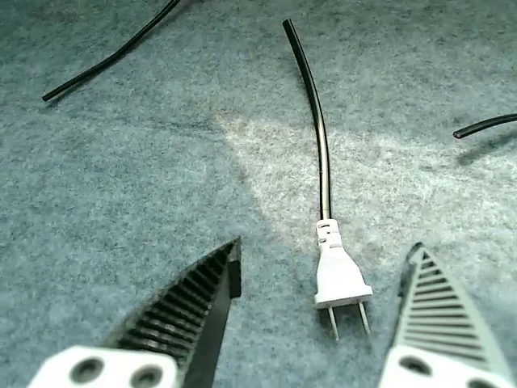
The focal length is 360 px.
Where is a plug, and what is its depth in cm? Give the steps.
Pixel: (342, 286)
Edges: (317, 279), (363, 279)
Size in pixels = 363 - 317 = 46 px
Physical size ~ 1.9 cm
Depth = focal length * physical size / size in pixels = 360 * 1.9 / 46 = 14.9 cm
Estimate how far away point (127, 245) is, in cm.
18.4
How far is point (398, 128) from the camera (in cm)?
19.5
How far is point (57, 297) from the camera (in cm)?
17.7
